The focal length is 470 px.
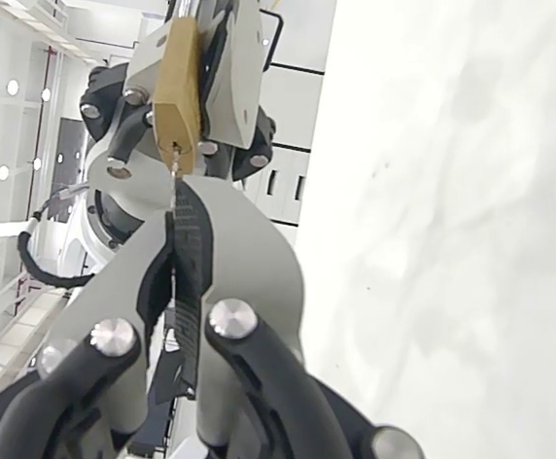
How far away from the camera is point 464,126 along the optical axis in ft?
1.010

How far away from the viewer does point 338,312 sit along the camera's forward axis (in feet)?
1.540

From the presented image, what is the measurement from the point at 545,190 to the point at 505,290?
0.167 ft

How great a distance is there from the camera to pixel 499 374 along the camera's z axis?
0.835 ft

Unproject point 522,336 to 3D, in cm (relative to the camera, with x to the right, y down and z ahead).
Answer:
(10.9, 4.8, 24.4)

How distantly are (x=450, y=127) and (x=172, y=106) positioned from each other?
0.778ft

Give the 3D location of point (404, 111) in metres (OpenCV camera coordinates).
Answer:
(0.095, -0.092, 0.384)

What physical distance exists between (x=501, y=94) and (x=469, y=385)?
0.155 m

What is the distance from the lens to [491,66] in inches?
11.41

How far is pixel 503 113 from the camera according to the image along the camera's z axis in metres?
0.276

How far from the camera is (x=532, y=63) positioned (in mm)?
258

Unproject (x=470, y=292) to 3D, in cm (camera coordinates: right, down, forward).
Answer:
(10.2, 3.2, 28.5)

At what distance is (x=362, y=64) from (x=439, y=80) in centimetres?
15.7

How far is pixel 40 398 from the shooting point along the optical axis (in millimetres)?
66

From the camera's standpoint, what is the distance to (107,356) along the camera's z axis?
74 mm

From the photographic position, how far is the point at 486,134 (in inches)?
11.32
